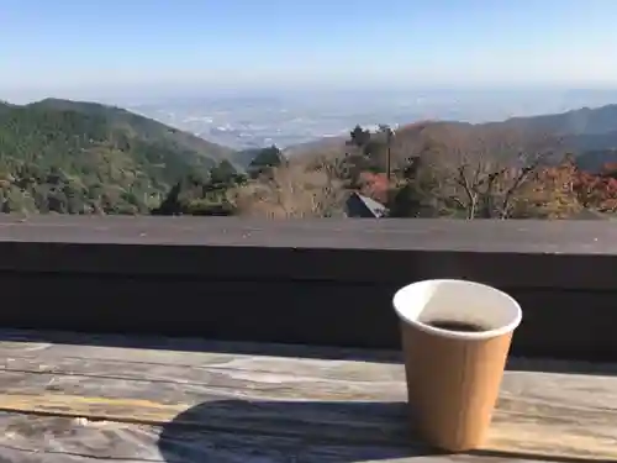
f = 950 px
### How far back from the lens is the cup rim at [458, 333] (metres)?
0.558 m.

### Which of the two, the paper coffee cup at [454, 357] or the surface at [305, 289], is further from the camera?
The surface at [305, 289].

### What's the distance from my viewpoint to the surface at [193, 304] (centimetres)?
80.3 cm.

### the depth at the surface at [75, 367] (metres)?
0.749 m.

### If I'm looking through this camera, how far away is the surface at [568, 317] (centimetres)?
73.6 cm.

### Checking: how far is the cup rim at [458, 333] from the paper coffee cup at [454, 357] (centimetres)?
1.5 cm.

